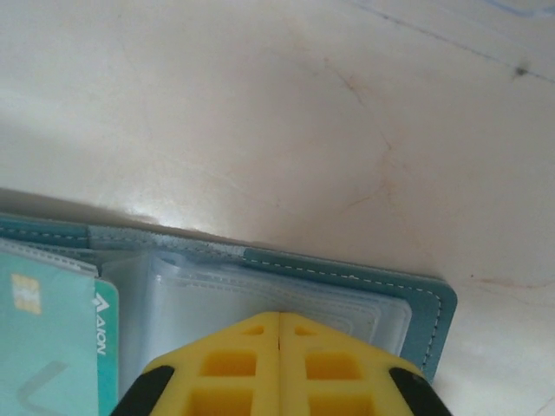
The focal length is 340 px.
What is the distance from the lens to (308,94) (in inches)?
3.17

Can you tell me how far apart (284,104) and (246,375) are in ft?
0.203

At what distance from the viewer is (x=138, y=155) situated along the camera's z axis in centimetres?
8.8

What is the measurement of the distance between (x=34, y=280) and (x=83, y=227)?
1.7 centimetres

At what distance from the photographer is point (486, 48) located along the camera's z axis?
7.4cm

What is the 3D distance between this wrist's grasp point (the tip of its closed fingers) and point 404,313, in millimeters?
35

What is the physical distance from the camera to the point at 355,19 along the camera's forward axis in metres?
0.075

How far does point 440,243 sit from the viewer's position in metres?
0.089

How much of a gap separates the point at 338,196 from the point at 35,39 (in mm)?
83

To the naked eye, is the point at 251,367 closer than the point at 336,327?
Yes

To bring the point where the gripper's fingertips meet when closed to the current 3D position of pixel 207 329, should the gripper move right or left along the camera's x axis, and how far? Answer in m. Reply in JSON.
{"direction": "left", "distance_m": 0.020}

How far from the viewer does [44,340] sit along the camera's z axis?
0.088 m

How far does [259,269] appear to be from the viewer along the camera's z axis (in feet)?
0.302

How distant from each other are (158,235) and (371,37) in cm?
7.2

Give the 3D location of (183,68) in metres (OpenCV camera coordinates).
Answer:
(-0.022, -0.033, 0.081)

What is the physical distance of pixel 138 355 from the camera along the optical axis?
3.69 inches

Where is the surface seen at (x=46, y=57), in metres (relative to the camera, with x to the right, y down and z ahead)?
(-0.056, -0.037, 0.083)

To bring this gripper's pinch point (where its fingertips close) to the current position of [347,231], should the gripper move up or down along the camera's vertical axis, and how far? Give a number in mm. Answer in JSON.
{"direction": "up", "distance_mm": 27}

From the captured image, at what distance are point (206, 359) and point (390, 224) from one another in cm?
5.5

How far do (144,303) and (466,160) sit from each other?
90 millimetres

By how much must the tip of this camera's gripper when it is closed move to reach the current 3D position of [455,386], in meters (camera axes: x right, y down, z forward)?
(0.053, 0.020, 0.007)

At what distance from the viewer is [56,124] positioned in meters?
0.088

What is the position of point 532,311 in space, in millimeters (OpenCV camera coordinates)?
(70, 28, 92)
